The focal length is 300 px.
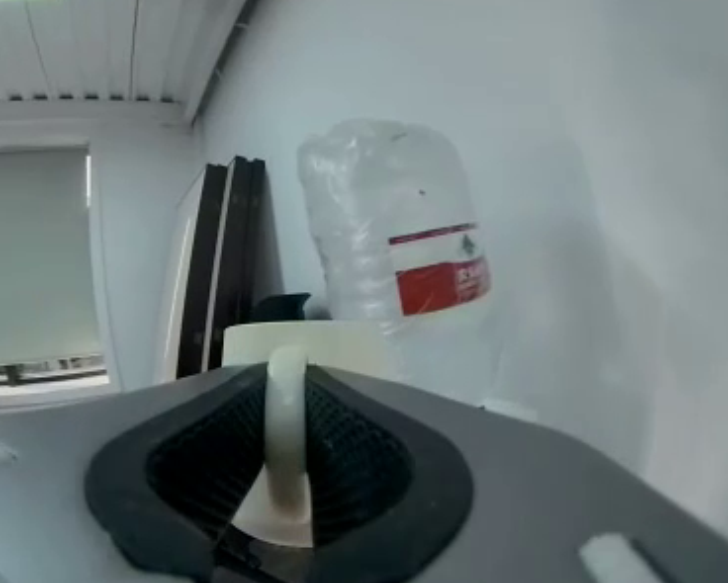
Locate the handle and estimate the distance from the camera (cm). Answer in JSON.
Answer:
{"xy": [285, 439], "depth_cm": 10.9}

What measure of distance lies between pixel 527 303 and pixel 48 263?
117.21 inches

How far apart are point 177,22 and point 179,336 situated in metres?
1.972

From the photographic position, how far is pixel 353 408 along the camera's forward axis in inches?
3.60

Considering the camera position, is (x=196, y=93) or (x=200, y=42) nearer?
(x=200, y=42)

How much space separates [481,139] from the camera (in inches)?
24.61

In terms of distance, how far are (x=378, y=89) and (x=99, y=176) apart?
2.377m

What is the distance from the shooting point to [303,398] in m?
0.110

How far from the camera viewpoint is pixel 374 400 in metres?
0.097

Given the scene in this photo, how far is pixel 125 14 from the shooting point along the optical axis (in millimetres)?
923

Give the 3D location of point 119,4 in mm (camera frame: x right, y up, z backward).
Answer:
(-1355, 1625, -836)

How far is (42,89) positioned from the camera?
44.01 inches

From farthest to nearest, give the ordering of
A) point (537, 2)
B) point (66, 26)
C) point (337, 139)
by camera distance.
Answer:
1. point (66, 26)
2. point (537, 2)
3. point (337, 139)

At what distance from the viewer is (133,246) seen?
1.921m

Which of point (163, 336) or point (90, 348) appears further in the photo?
point (90, 348)

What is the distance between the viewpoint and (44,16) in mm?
607

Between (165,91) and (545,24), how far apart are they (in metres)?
2.766

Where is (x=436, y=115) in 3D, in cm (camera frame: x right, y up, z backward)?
(20.3, 43.6, -68.8)
